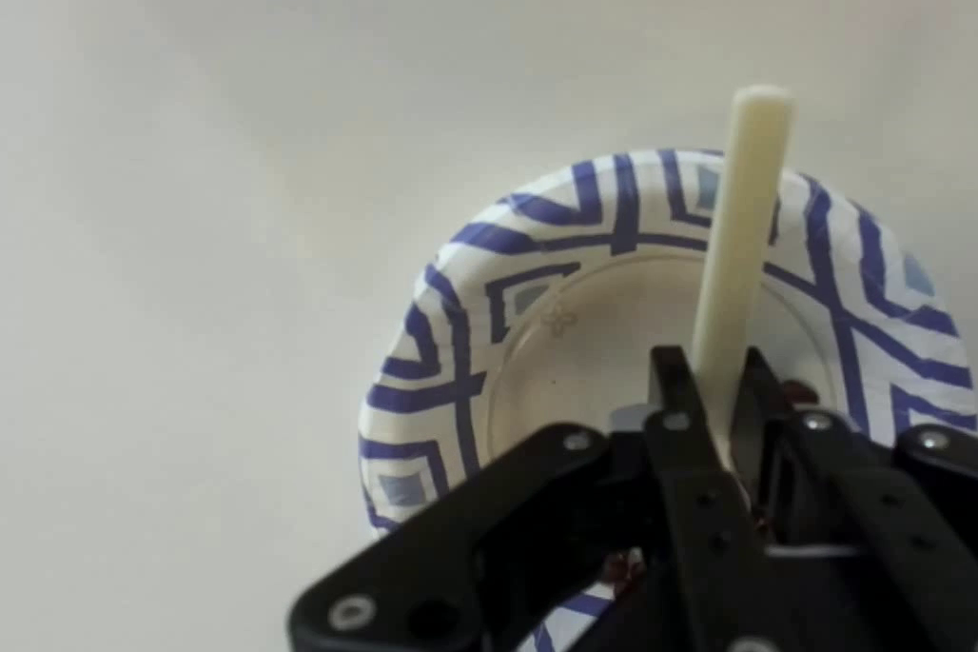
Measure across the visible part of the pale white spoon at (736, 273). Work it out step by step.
Real size: about 1.2 cm
Edges: (704, 268), (760, 277)
Size in pixels = sqrt((760 - 704)^2 + (277 - 268)^2) = 57 px
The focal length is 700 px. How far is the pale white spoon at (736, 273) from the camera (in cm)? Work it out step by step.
Distance = focal length * real size / size in pixels = 700 * 1.2 / 57 = 14.7 cm
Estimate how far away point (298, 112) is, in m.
0.190
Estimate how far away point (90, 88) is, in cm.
18.8
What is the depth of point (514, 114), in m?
0.191
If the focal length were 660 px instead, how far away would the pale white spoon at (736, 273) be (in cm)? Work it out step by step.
Distance = focal length * real size / size in pixels = 660 * 1.2 / 57 = 13.9 cm
